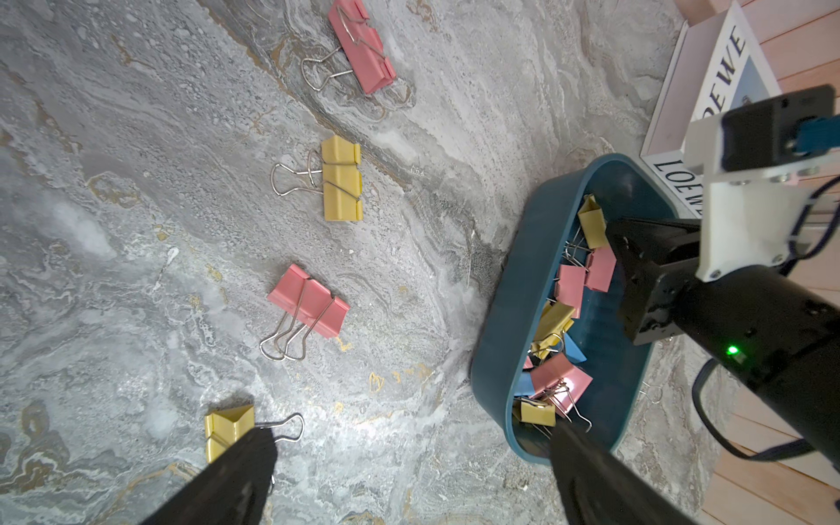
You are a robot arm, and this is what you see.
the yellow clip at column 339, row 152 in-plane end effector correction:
5 cm to the left, 7 cm up.
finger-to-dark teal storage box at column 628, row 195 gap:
30 cm.
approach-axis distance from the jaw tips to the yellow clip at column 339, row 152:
14 cm.
